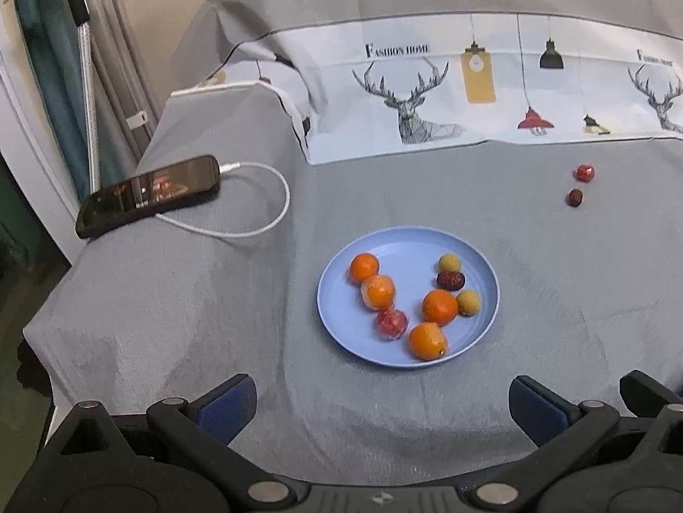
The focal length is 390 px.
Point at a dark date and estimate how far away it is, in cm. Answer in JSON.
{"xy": [575, 197], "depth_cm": 52.4}
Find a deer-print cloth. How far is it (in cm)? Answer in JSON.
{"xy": [502, 93], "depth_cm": 69.3}
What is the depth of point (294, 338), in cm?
41.0
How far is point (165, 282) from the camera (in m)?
0.28
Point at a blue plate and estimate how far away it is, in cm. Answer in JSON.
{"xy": [480, 271], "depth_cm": 43.9}
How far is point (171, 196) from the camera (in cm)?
32.9
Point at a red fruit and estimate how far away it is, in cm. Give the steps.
Location: (393, 322)
Opposite edges: (376, 315), (405, 330)
Apparent span = √((405 − 376)² + (330 − 315)²) = 33 px
Actual span ≈ 3.3 cm
Distance = focal length × actual span ÷ apparent span = 390 × 3.3 ÷ 33 = 39.0 cm
